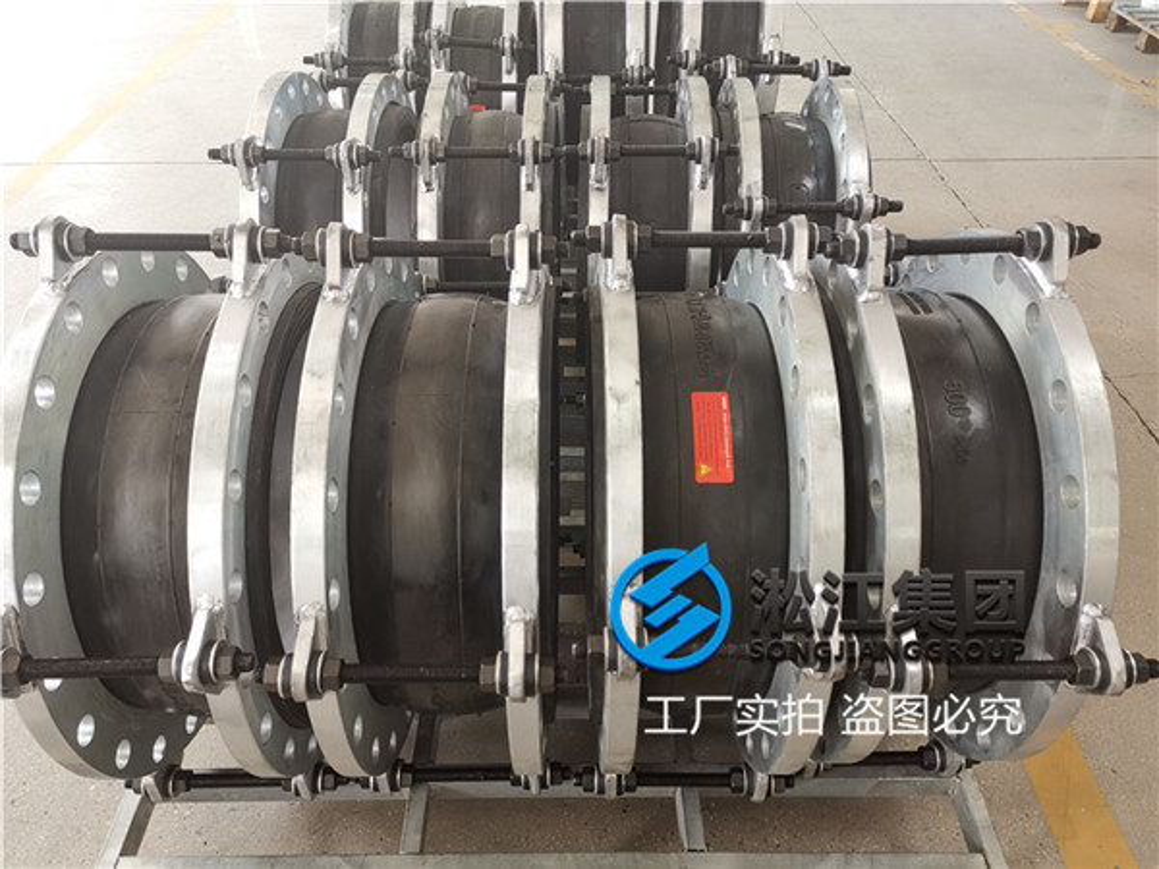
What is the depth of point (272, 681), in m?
0.874
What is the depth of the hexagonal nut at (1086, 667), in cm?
90.3
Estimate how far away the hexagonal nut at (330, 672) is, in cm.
88.2
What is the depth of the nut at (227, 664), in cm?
85.9
